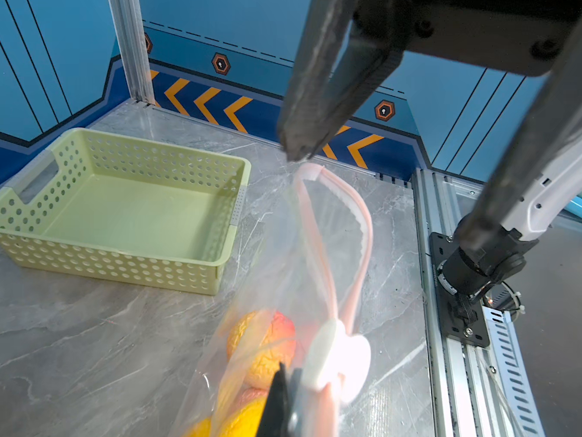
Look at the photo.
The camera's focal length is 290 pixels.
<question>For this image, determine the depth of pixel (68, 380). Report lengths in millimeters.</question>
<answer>318 mm</answer>
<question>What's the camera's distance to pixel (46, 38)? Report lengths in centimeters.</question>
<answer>51.9 cm</answer>
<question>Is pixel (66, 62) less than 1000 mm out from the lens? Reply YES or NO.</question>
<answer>YES</answer>
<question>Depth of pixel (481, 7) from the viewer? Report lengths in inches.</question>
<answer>3.9 in</answer>
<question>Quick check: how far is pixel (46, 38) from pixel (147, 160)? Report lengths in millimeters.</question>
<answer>279 mm</answer>
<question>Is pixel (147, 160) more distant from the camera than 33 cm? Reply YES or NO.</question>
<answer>YES</answer>
